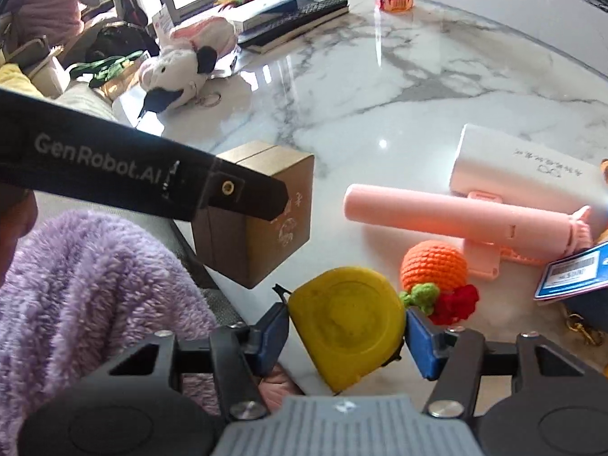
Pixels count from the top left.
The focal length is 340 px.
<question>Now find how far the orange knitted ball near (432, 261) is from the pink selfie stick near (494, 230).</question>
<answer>5.2 centimeters.</answer>
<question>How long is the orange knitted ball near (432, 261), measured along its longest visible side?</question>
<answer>4.0 centimeters.</answer>
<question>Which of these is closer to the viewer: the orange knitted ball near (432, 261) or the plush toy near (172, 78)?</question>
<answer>The orange knitted ball.</answer>
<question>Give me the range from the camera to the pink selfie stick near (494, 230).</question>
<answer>20.5 centimeters.</answer>
